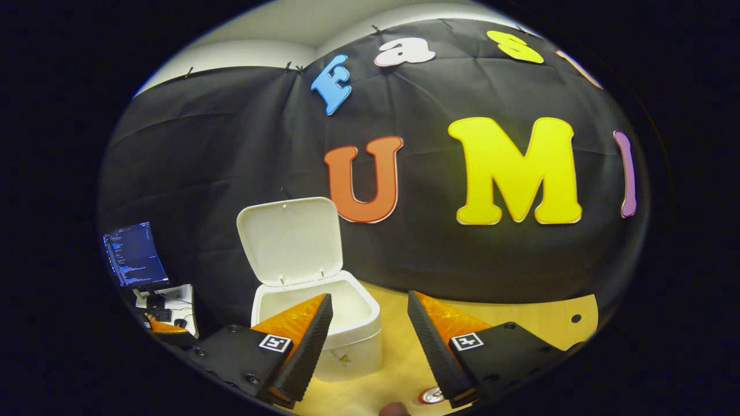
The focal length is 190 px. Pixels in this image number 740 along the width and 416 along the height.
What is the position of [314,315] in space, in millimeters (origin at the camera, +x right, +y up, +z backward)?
(-40, -82, -108)

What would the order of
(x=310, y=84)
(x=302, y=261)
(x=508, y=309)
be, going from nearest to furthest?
(x=302, y=261) < (x=508, y=309) < (x=310, y=84)

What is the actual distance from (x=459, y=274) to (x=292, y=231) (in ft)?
1.600

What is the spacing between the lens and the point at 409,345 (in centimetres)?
38.1

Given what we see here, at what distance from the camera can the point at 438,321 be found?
3.66 inches

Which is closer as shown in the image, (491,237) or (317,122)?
(491,237)

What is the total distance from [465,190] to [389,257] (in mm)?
358

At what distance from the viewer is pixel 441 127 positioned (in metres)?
0.446

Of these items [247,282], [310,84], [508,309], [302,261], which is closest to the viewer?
[302,261]

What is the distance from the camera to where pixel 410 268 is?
58.7 cm

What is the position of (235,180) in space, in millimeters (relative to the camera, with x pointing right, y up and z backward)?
(-631, 173, -675)

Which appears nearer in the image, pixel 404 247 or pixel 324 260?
pixel 324 260

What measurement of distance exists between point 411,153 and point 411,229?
0.259 meters

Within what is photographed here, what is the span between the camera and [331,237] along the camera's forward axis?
0.362 meters

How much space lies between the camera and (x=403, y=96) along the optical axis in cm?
48.4

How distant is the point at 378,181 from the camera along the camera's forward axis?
598 mm

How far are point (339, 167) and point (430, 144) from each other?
362mm

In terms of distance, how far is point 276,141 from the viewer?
0.796 m

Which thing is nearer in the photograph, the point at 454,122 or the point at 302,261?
the point at 302,261

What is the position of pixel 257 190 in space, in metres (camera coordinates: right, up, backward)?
(-0.517, 0.116, -0.717)

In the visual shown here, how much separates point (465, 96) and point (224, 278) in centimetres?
143.7

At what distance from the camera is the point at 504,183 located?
14.77 inches

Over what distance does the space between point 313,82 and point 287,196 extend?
0.717 meters
